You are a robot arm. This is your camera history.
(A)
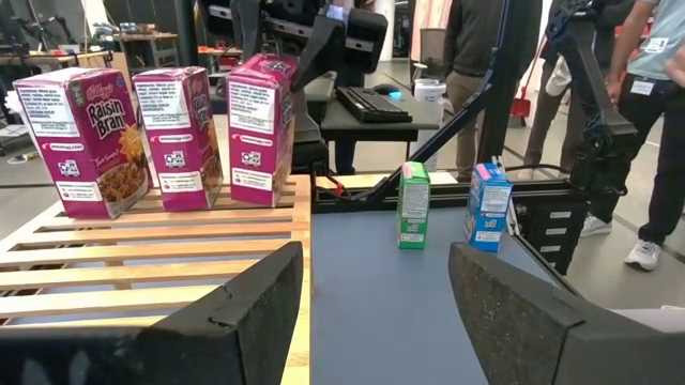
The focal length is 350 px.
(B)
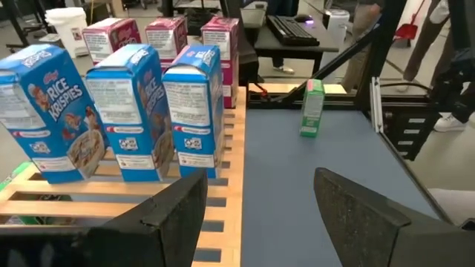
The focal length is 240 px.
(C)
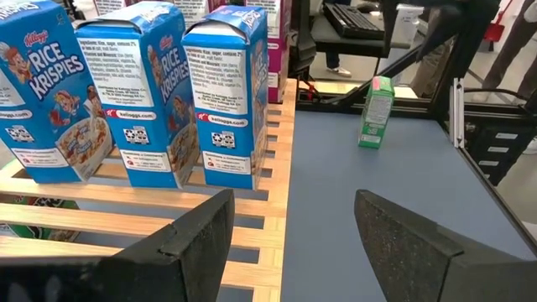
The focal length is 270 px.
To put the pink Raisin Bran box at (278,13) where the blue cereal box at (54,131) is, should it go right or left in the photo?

left

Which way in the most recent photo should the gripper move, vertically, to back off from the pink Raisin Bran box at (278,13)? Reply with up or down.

down

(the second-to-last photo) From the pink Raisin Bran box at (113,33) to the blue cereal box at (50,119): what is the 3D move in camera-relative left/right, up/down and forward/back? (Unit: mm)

left 3 mm, down 121 mm and back 101 mm

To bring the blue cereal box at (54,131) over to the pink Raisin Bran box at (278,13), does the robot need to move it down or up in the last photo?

up

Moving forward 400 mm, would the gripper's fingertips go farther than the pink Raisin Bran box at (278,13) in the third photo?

yep

